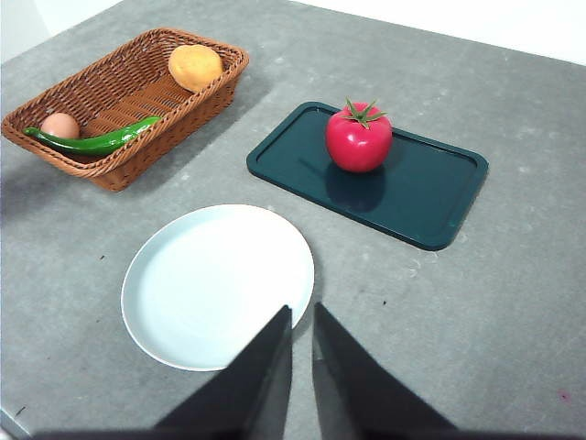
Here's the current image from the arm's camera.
the depth at the counter @ column 495, row 312, in centimeters? Round it.
38
Where in the image do you see a dark tray, and how far from the camera (in centimeters)?
column 430, row 196, 47 centimeters
